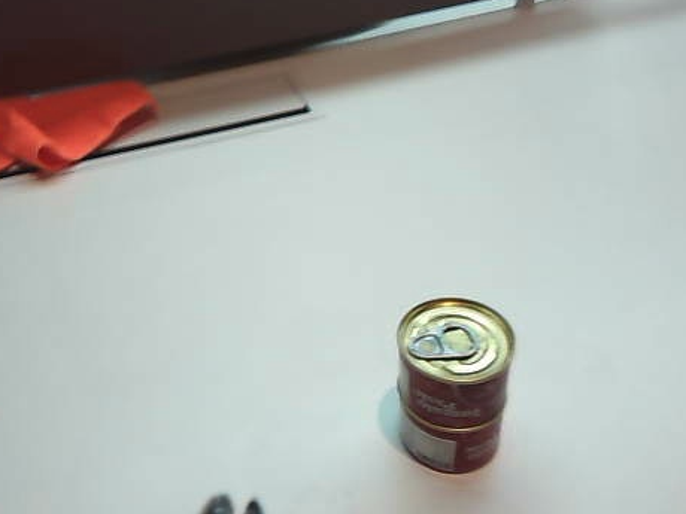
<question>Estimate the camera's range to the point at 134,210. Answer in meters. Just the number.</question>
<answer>0.540</answer>
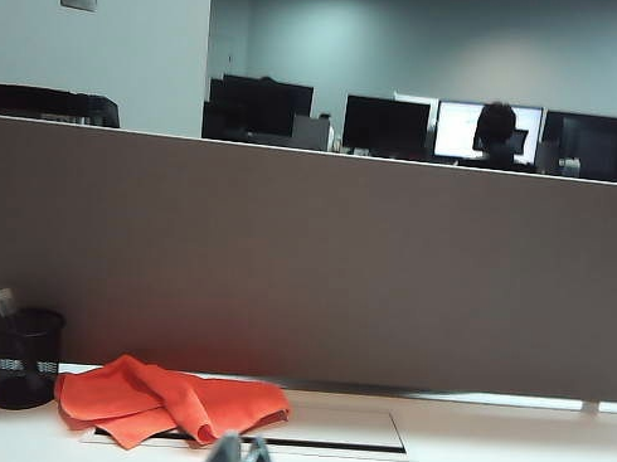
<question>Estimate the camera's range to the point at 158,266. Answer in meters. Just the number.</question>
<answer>0.743</answer>
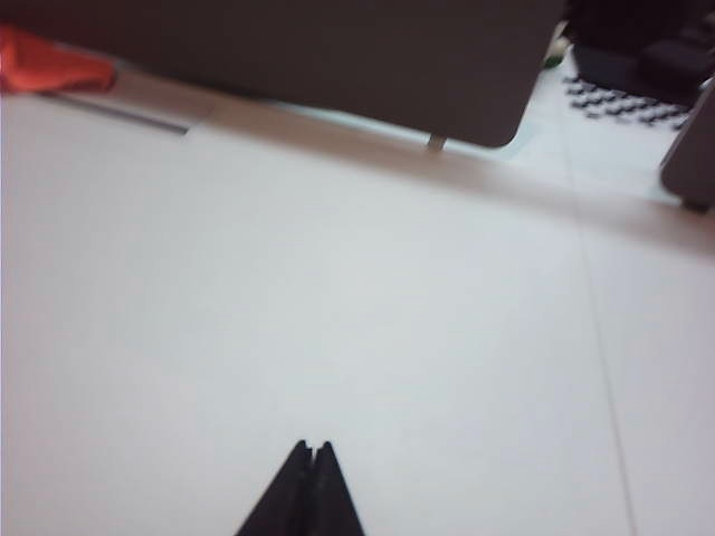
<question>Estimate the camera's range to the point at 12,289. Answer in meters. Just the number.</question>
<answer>0.441</answer>
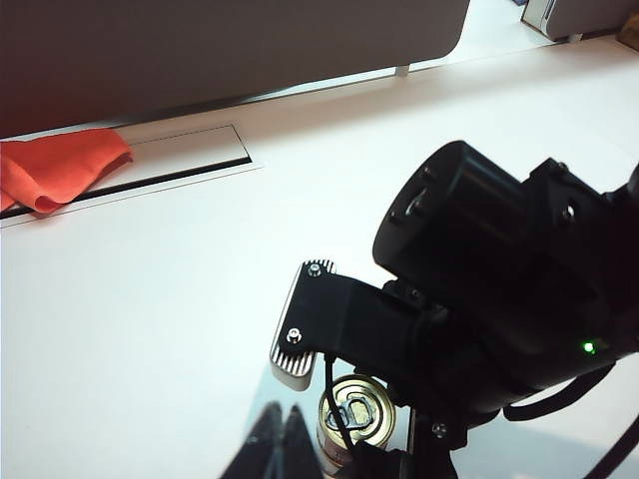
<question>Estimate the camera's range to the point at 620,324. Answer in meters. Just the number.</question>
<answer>0.172</answer>
